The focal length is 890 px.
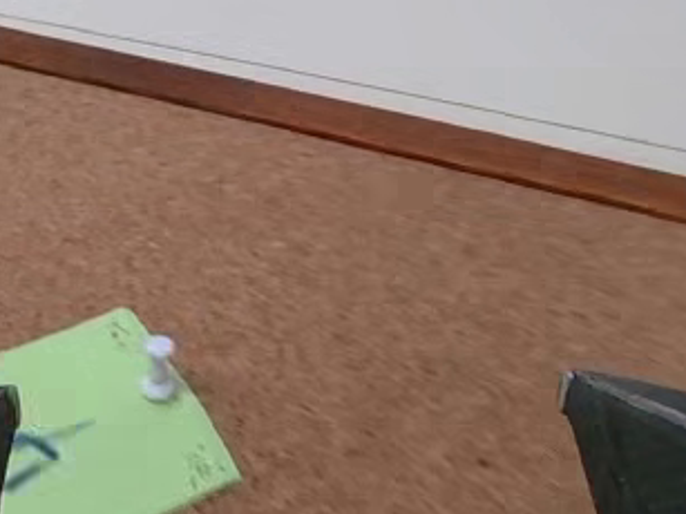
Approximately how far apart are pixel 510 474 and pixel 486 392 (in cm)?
2.1

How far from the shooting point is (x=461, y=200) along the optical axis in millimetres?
236

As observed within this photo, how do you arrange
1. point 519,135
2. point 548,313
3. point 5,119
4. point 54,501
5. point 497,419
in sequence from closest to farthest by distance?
1. point 54,501
2. point 497,419
3. point 548,313
4. point 5,119
5. point 519,135

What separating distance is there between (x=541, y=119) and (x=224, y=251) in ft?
0.411

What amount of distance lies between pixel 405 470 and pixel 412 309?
4.4 cm

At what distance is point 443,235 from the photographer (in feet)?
0.733

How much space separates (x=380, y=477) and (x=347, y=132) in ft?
0.372

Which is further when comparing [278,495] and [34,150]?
[34,150]

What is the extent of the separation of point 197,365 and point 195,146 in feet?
0.263

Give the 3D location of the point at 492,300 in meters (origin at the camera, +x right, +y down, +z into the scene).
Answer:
(0.033, 0.010, 0.208)

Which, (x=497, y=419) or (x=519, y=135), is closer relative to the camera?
(x=497, y=419)

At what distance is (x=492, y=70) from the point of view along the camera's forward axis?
30.9 cm

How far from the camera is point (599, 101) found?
11.81 inches

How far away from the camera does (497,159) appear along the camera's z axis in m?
0.248

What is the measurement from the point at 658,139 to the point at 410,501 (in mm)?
168

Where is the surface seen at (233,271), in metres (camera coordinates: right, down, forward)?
(-0.026, 0.004, 0.206)

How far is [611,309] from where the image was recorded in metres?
0.210

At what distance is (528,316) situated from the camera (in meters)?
0.205

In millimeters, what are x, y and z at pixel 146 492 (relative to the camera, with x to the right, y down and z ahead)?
(-36, 44, 157)

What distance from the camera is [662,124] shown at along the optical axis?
294 millimetres

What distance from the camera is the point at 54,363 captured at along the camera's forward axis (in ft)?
0.585

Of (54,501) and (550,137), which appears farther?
(550,137)

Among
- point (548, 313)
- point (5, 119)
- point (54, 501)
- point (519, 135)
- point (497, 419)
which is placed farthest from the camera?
point (519, 135)
